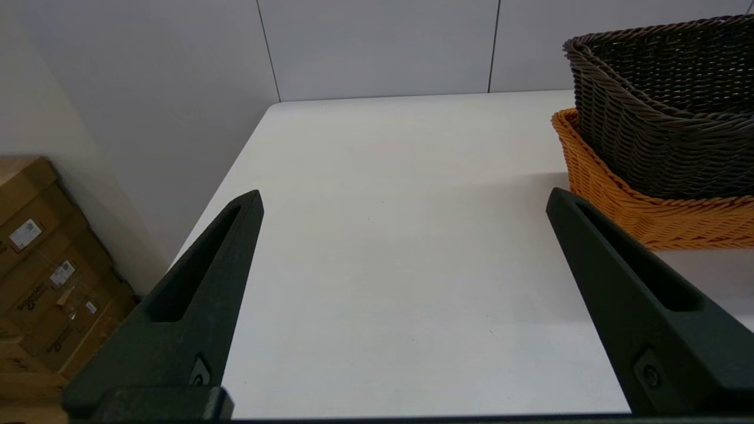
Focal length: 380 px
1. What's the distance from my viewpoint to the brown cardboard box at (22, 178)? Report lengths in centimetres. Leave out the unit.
76.8
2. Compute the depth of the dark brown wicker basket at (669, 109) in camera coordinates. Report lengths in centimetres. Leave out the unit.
28.6
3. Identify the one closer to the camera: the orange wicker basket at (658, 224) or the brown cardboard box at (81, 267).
orange wicker basket
